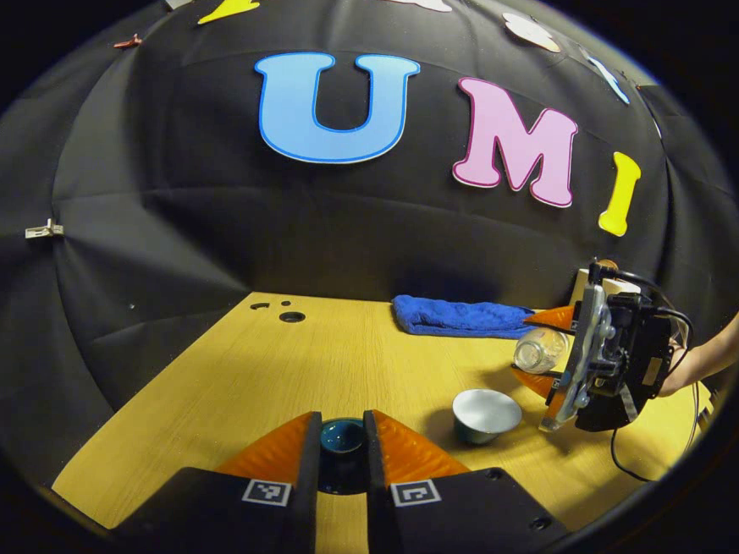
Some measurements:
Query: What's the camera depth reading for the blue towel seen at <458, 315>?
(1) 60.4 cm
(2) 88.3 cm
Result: 1
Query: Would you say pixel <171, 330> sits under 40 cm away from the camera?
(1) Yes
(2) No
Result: 2
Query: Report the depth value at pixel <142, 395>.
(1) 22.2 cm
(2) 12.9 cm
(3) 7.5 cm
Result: 1
